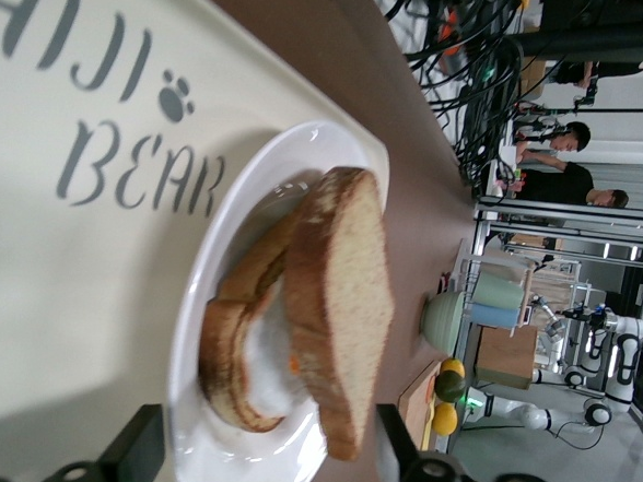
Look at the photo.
Question: What is the vertical displacement of the round white plate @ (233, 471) from the gripper axis in the gripper's frame in inches?
Answer: down: 2.2 inches

Question: In which direction and by how much should the end effector translate sideways to align with the round white plate in inches?
Answer: left: 0.9 inches

Question: Would the hand remain short of the round white plate following a 0.9 inches forward move along its axis?
Answer: yes

